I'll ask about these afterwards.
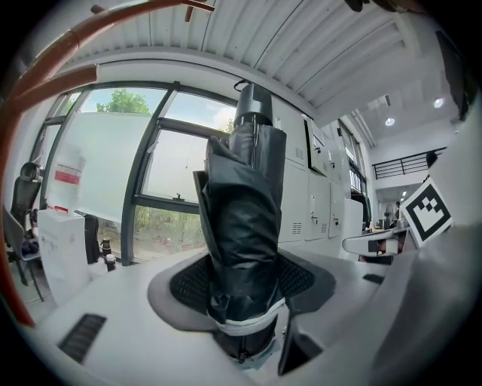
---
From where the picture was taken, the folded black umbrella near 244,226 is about 7.0cm away.
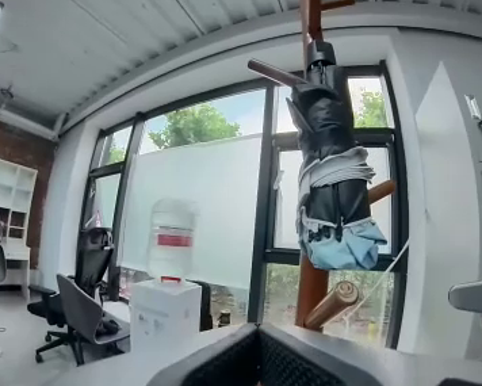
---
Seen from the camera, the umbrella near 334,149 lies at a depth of 15.0cm.
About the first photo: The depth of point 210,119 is 122.5cm.
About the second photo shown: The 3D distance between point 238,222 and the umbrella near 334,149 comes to 137.8cm.
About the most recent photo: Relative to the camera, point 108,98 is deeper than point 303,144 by 206.7cm.
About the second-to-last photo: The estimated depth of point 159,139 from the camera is 96.5cm.
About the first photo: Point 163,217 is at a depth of 97.1cm.
